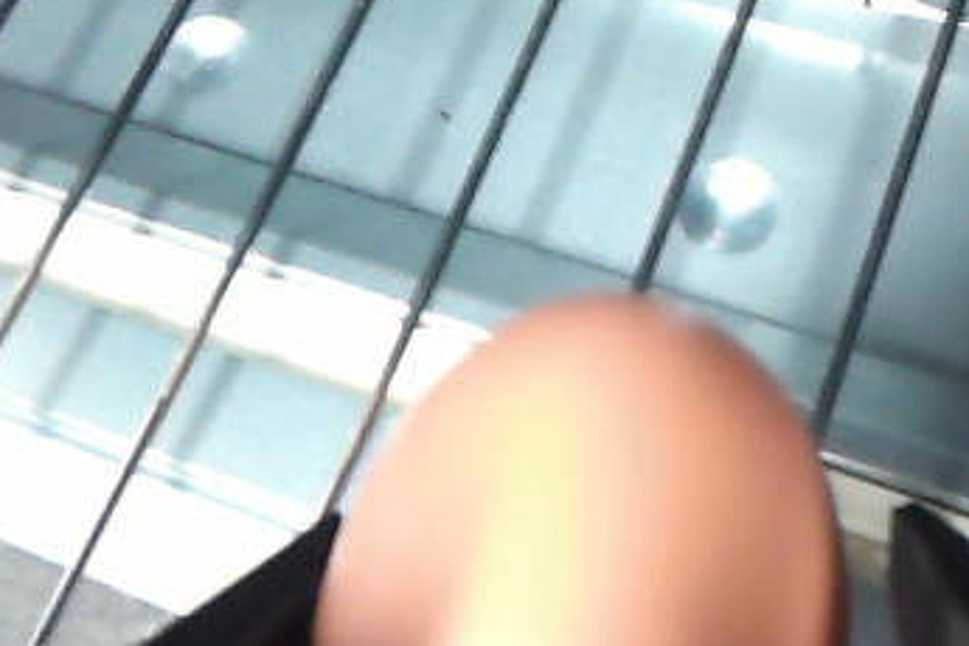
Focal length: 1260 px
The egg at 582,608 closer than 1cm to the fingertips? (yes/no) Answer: No.
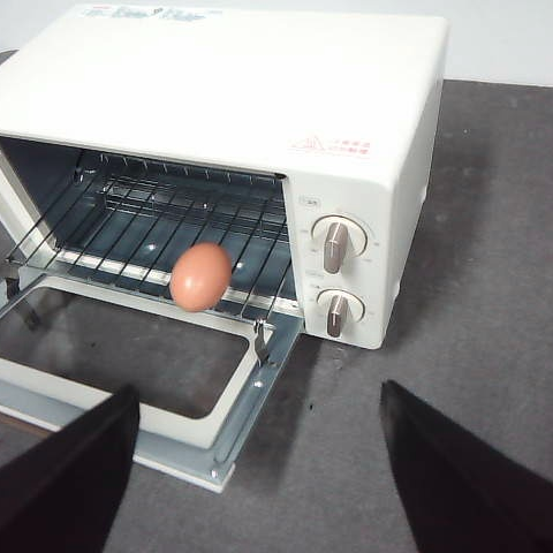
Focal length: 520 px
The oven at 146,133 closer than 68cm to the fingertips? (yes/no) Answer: Yes.
